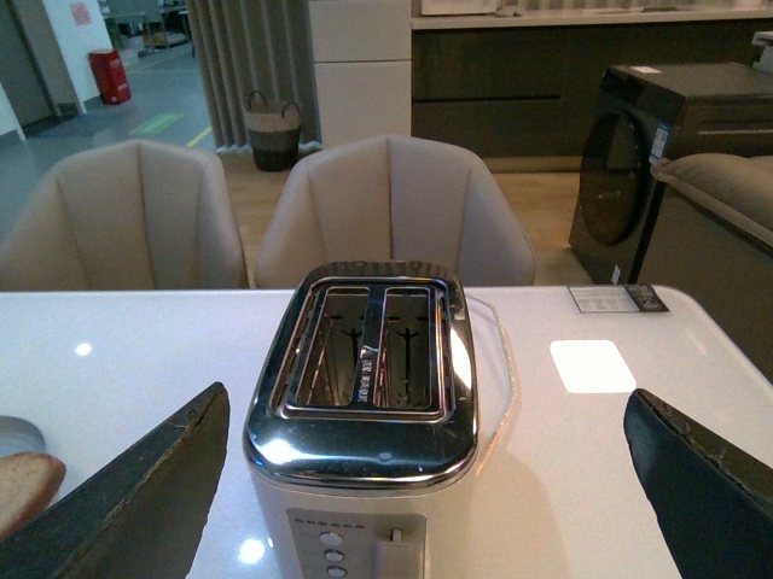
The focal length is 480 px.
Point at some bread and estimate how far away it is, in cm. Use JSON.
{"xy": [30, 475], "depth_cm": 40.7}
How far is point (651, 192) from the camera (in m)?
1.675
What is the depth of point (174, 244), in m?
0.967
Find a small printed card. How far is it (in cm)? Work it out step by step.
Pixel: (592, 298)
Edges: (573, 298), (660, 298)
Apparent size = 660 - 573 = 87 px
Real size ~ 13.6 cm
Distance = focal length * real size / apparent size = 480 * 13.6 / 87 = 75.0 cm
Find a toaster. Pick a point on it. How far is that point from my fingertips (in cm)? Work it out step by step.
Where the fingertips would meet: pixel (424, 402), depth ~ 10.0 cm
Toaster: pixel (360, 427), depth ~ 29.6 cm
Ahead = object depth - fingertip depth = 29.6 - 10.0 = 19.6 cm
Right of the fingertips ~ -2.4 cm
Down from the fingertips ~ 5.9 cm
Total distance = sqrt(ahead**2 + right**2 + down**2) = sqrt(19.6**2 + (-2.4)**2 + 5.9**2) = 20.6 cm
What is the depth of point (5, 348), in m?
0.680
